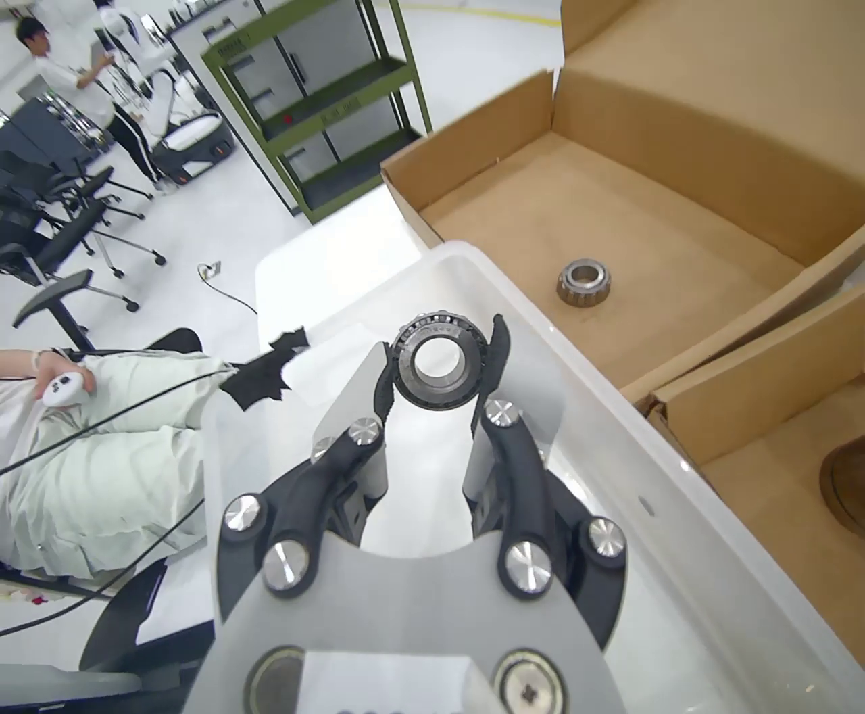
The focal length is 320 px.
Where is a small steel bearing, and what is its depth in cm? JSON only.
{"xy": [584, 283], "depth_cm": 24.5}
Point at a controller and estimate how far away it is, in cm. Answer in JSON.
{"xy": [70, 395], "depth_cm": 47.4}
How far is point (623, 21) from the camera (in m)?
0.296
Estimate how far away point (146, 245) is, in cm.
209.4
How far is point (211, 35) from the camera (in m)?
1.060
